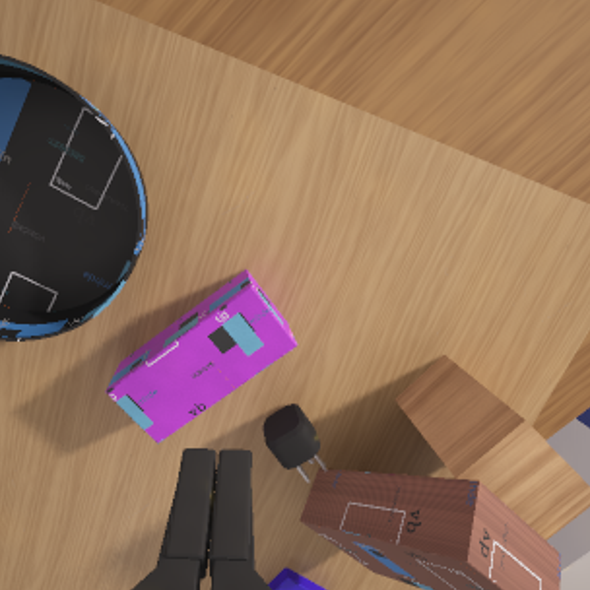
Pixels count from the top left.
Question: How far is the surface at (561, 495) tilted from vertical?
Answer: 90°

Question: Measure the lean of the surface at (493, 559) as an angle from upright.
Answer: 47°

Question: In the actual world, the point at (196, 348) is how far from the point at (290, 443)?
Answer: 3.1 inches

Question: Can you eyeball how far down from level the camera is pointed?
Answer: 70°

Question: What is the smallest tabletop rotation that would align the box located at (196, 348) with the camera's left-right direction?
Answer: 34°

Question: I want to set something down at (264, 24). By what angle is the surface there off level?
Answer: 0°

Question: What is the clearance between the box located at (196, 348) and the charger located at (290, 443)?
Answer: 1.7 inches

